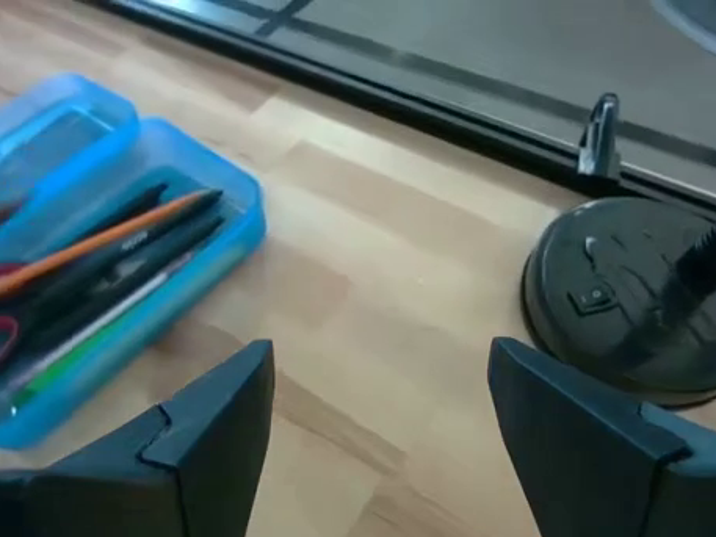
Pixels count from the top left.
What distance along the pointing axis separates the jaws from the orange pencil at (86, 249)?

Roughly 222mm ahead of the tips.

Should the TCP slide left or right to align with the black desk lamp at (654, 306)?

The answer is right.

is the orange pencil at (86, 249) left of the jaws
(Y/N)

Y.

What's the approach distance from the fingertips to the black desk lamp at (654, 306)?

152mm or so.

